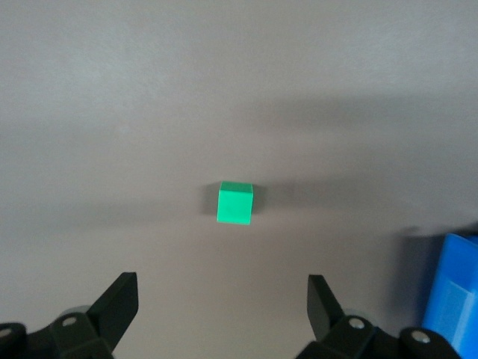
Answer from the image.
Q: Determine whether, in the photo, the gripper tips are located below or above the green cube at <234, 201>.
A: The gripper tips appear below the green cube at <234, 201> in the photo.
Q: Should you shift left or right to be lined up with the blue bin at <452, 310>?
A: Relative to the end effector, the blue bin at <452, 310> falls on the right.
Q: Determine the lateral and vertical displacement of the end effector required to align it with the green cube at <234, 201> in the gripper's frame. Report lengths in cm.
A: To center the green cube at <234, 201> on the tool axis, the gripper moves 0.4cm right and 3.2cm up.
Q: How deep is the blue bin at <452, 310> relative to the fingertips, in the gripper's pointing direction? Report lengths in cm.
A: Ignoring sideways offset, the blue bin at <452, 310> is ahead of the fingertips along the gripper's axis by 13.7cm.
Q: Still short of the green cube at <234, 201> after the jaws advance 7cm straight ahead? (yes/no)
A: yes
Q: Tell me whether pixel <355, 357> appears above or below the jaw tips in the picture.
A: Pixel <355, 357> appears below the jaw tips in the picture.
